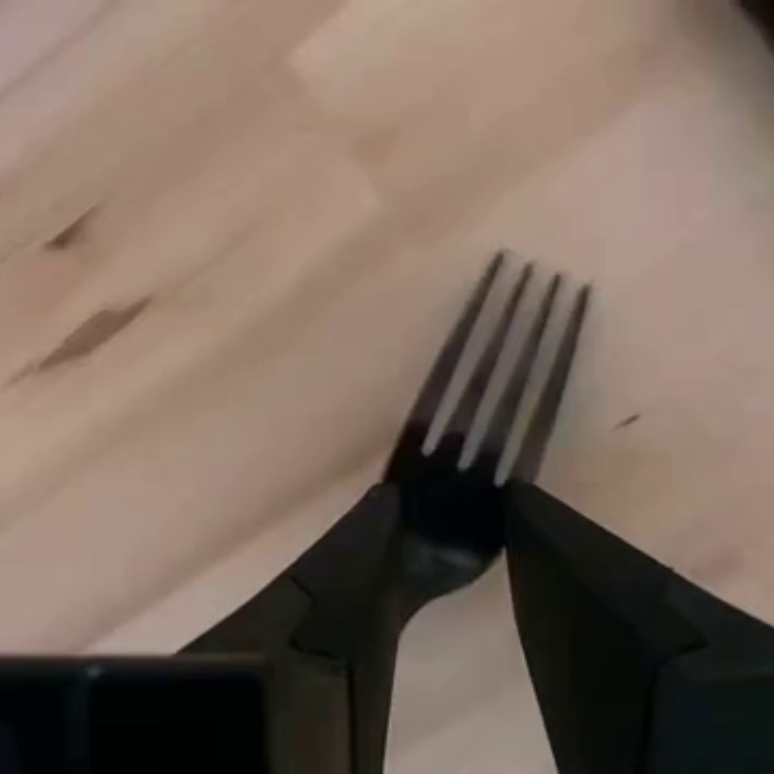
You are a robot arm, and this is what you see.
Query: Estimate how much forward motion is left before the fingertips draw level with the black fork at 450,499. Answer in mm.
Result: 5 millimetres
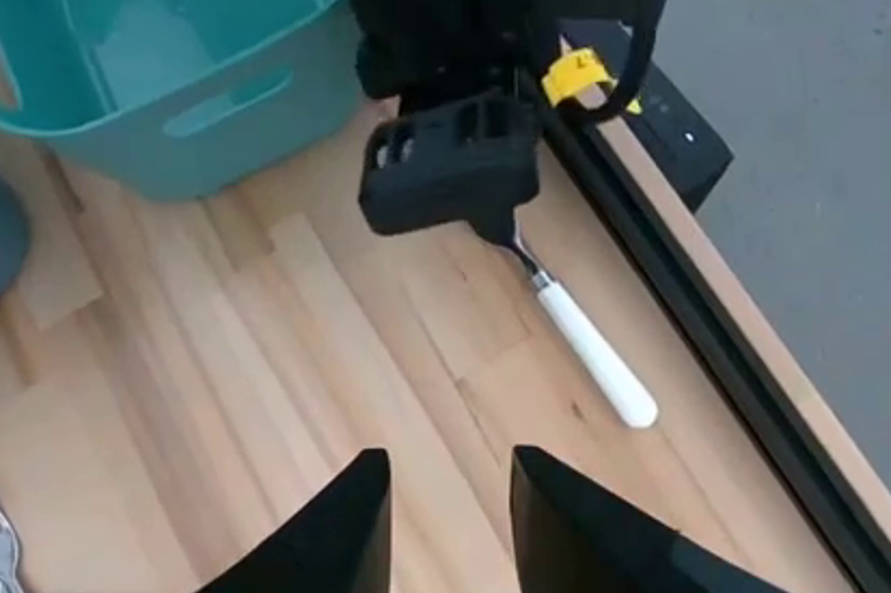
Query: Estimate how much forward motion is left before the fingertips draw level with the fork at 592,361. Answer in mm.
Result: 232 millimetres
